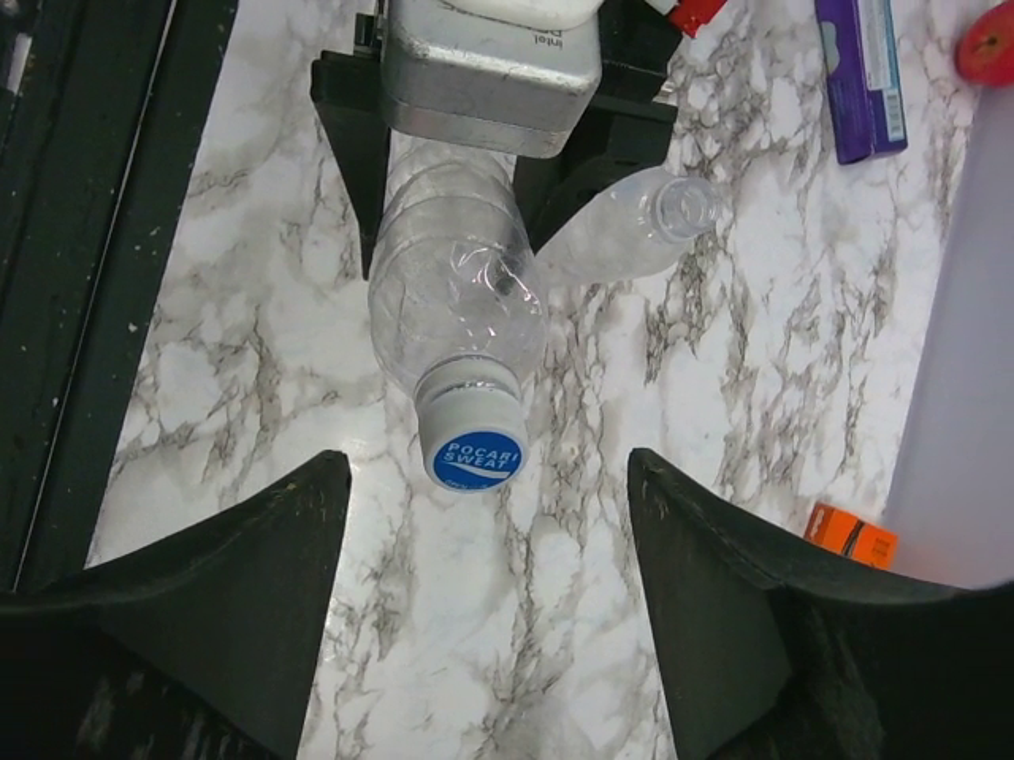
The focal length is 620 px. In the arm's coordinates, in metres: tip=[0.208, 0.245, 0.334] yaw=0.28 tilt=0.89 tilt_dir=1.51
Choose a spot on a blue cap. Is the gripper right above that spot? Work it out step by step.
Blue cap: at (476, 459)
Spot straight below the gripper: (462, 453)
Error right in the picture ≈ 0.005 m
Error up in the picture ≈ -0.002 m
Picture right, in the arm's axes = (cos(yaw), sin(yaw)) = (cos(0.28), sin(0.28)) = (0.961, 0.276)
Picture up, in the arm's axes = (-sin(yaw), cos(yaw)) = (-0.276, 0.961)
Move = error right × picture right + error up × picture up = 0.005 × (0.961, 0.276) + (-0.002) × (-0.276, 0.961) = (0.005, -0.001) m
Target = tip + move = (0.208, 0.245) + (0.005, -0.001) = (0.213, 0.244) m
Length of the move = √(0.005² + (-0.001)²) = 0.005 m
Lined up (within 0.02 m)? 0.005 < 0.02, so yes
